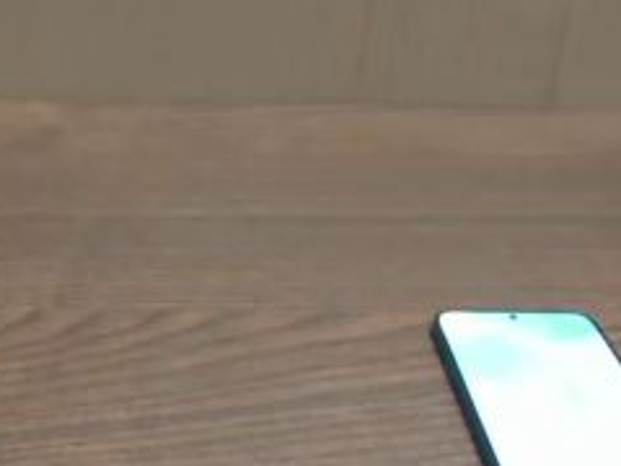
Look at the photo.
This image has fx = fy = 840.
Quick one: depth of the spot at pixel (208, 24) in m?
Answer: 0.593
how far away is the spot at pixel (456, 257) from the camera in this shot
Use m.
Answer: 0.471
What's the depth to the spot at pixel (479, 122) in m?
Answer: 0.632
Tell me by how much the spot at pixel (174, 244) is farther from the camera than the spot at pixel (141, 394). Use m.
Answer: 0.103
What's the camera depth reading for the spot at pixel (536, 283) in m?
Answer: 0.456
Need depth of the spot at pixel (555, 218) from the camera. Use m.
Answer: 0.519
